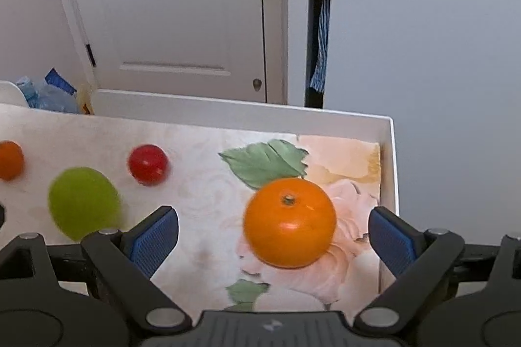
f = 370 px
The plastic bottle is the target. Does the green apple need to go farther from the camera or closer to it to reach it? Select one.
1) farther
2) closer
1) farther
In the photo, is the green apple further right or further left than the big orange at (289, 222)?
1) right
2) left
2) left
Against the plastic bottle as a reference, what is the depth of the big orange at (289, 222) relative to the camera? Select farther or closer.
1) farther
2) closer
2) closer
To put the plastic bottle at the green apple, which way in the frame must it move? Select up or down.
1) down
2) up
1) down
